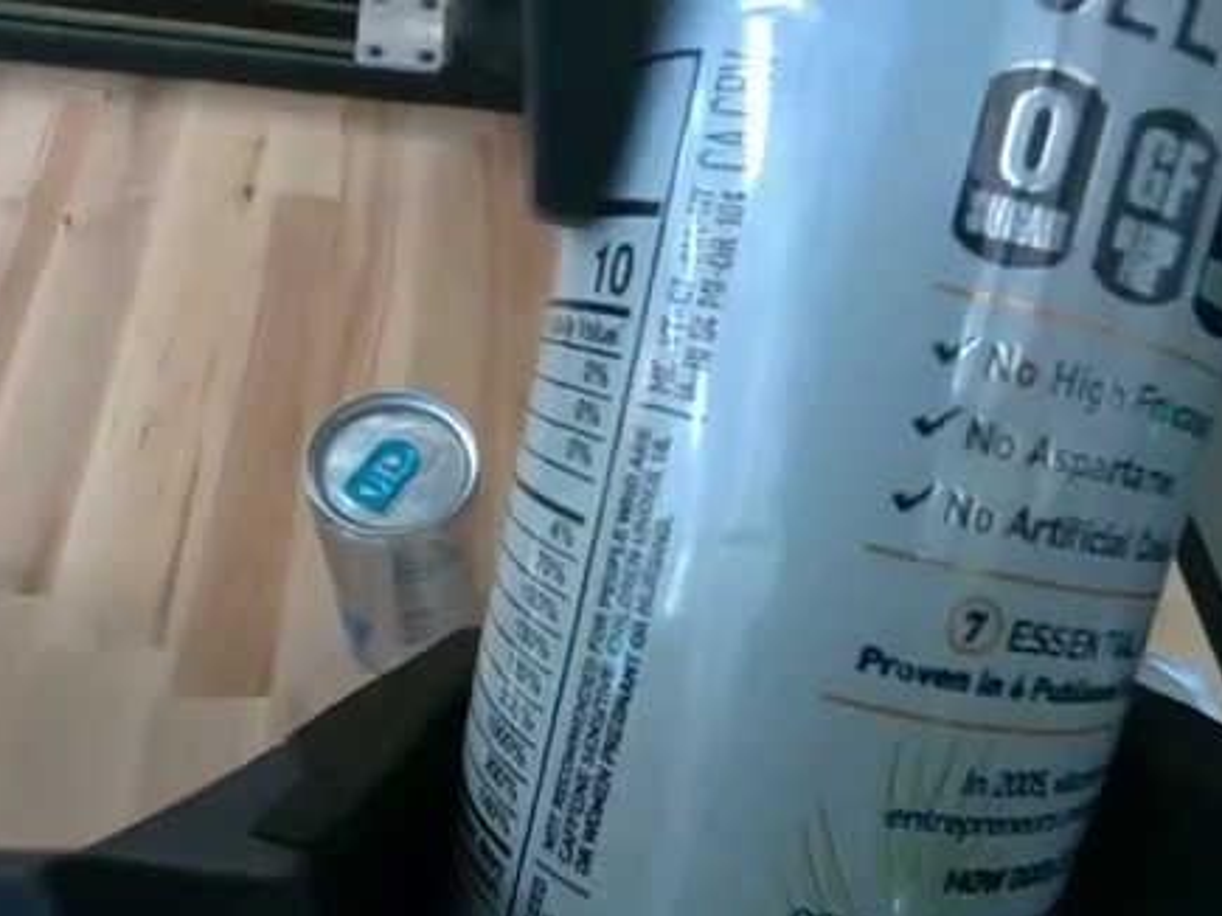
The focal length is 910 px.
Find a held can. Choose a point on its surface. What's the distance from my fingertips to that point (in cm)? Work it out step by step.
Where the fingertips would meet: at (742, 672), depth: about 11.0 cm
Held can: at (880, 507), depth: about 6.0 cm
Ahead = object depth - fingertip depth = 6.0 - 11.0 = -5.0 cm
Right of the fingertips: about 0.4 cm
Down from the fingertips: about -1.9 cm
Distance = sqrt(ahead^2 + right^2 + down^2) = sqrt((-5.0)^2 + 0.4^2 + (-1.9)^2) = 5.4 cm
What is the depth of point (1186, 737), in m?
0.07
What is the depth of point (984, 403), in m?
0.06
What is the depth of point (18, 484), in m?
0.39
